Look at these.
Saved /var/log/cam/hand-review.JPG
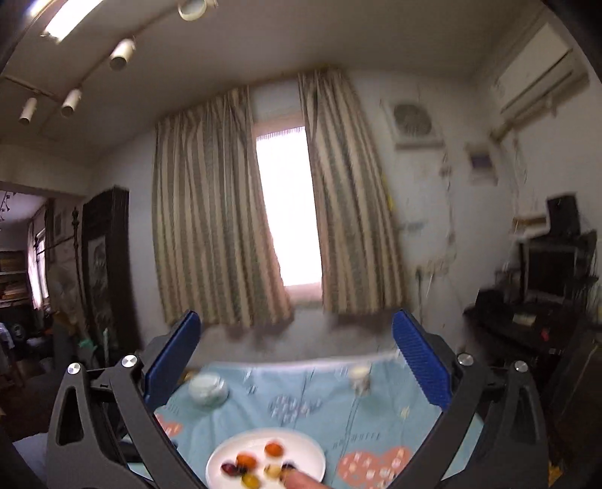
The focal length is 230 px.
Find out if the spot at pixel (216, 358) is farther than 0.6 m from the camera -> Yep.
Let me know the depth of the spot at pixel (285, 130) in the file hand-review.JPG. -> About 1.27 m.
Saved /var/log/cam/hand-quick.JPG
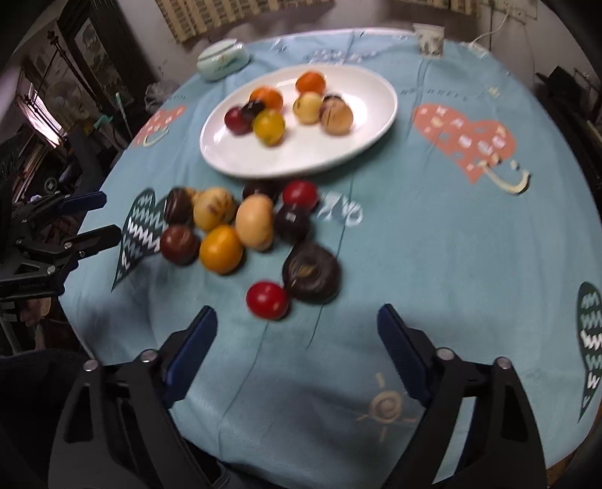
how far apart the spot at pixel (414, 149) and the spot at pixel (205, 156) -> About 0.23 m.
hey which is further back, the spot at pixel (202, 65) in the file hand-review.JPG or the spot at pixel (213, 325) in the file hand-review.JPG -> The spot at pixel (213, 325) in the file hand-review.JPG.
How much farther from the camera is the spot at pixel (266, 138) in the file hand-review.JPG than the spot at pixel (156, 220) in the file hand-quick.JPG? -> 1.04 m.
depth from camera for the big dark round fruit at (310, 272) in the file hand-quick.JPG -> About 0.16 m.
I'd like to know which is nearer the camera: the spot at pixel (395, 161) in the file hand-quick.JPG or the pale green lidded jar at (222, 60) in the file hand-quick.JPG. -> The spot at pixel (395, 161) in the file hand-quick.JPG.
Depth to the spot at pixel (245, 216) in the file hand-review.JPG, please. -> About 1.23 m.
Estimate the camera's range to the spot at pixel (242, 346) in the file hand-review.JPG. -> About 1.34 m.
